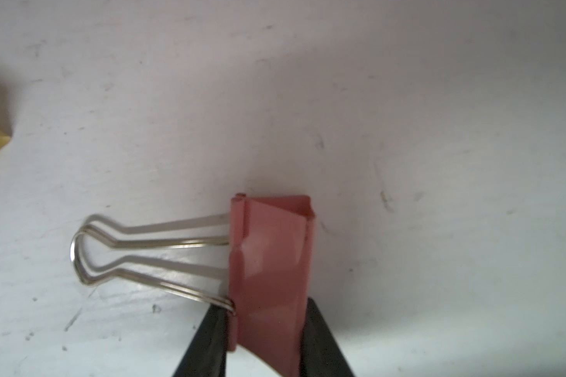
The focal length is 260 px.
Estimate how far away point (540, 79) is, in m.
0.084
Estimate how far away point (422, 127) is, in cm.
8.6
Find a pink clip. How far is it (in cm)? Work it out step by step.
Pixel: (275, 262)
Edge pixels: (229, 284), (307, 289)
Size in the image = √((307 − 229)² + (289 − 284)²) = 78 px
Physical size ≈ 2.5 cm
Distance from the camera = focal length × physical size ÷ size in the image = 260 × 2.5 ÷ 78 = 8.3 cm
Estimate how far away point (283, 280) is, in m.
0.083
